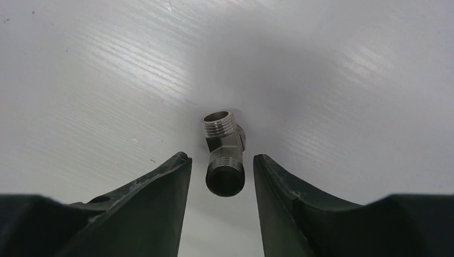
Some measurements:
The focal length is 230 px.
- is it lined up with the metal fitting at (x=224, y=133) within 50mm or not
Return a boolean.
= True
